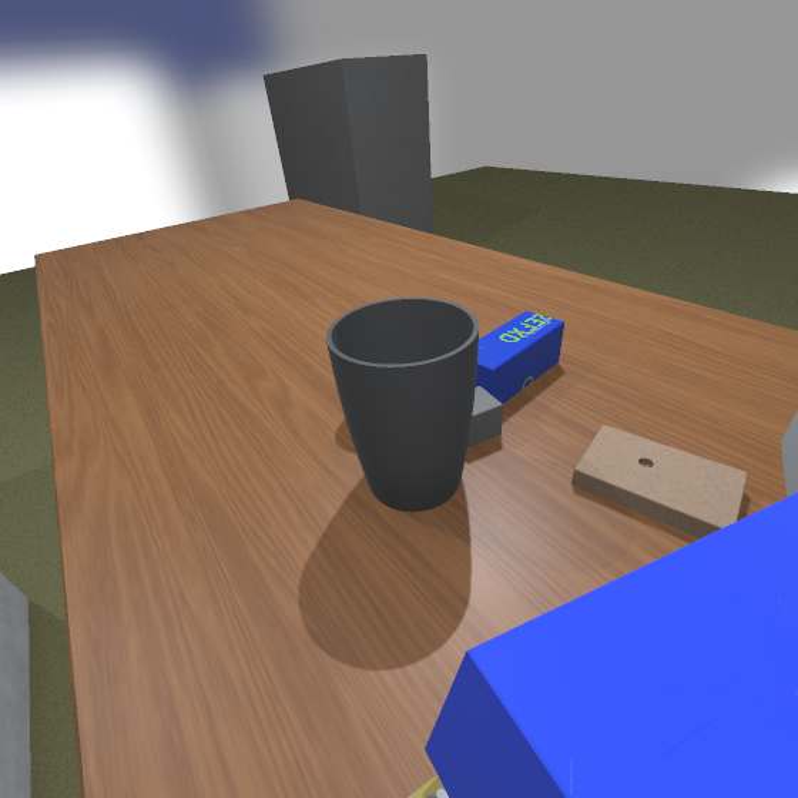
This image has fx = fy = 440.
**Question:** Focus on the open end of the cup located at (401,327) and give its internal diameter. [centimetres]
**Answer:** 6.5 centimetres

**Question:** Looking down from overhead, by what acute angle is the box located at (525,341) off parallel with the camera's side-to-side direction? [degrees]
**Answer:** 44 deg

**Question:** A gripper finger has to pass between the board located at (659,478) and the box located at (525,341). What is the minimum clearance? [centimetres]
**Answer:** 6.4 centimetres

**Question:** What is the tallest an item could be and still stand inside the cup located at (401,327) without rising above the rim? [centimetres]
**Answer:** 9.3 centimetres

